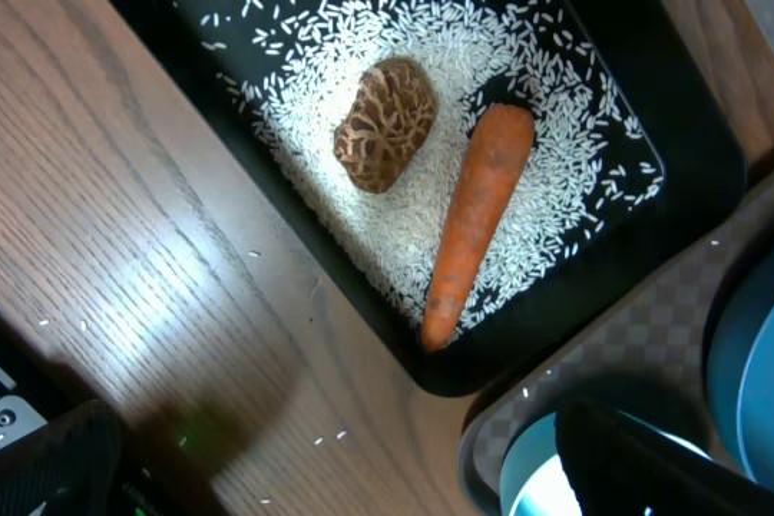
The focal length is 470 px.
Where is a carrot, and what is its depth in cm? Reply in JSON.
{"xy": [502, 136], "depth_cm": 22.1}
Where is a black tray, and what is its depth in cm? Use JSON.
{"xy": [502, 349], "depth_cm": 26.1}
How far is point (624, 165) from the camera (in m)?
0.252
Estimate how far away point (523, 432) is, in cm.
28.8
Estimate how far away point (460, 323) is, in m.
0.271
